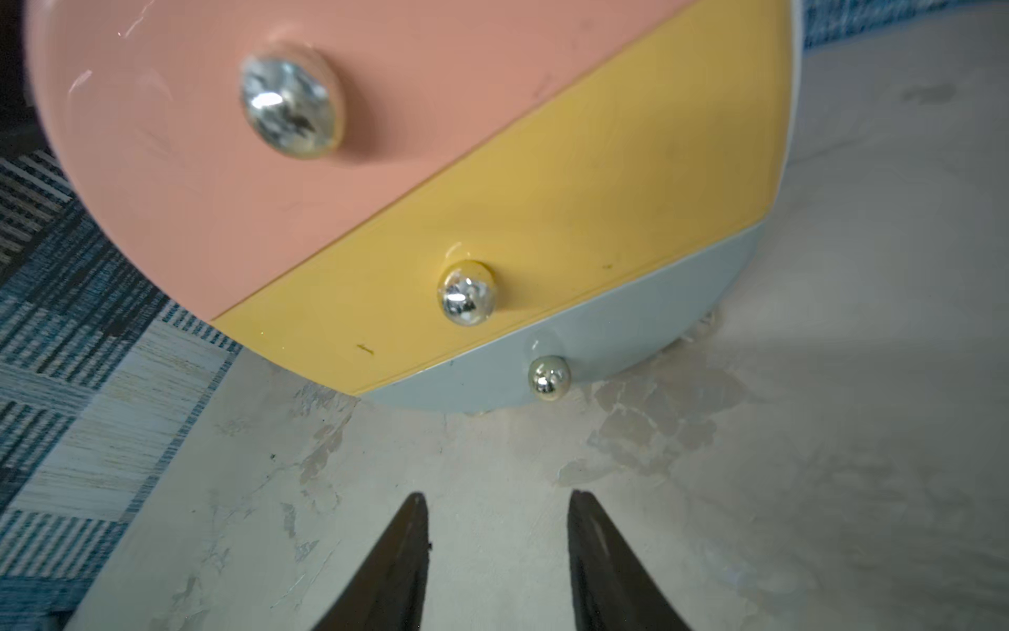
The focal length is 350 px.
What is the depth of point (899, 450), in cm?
15.3
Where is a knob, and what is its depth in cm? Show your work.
Location: (467, 290)
Opposite edges: (458, 264), (477, 324)
Apparent span = sqrt((477 - 458)^2 + (324 - 264)^2) = 63 px
True span: about 2.0 cm
Depth = focal length * true span / apparent span = 350 * 2.0 / 63 = 11.1 cm
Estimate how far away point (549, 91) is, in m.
0.078
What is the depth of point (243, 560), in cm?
33.1
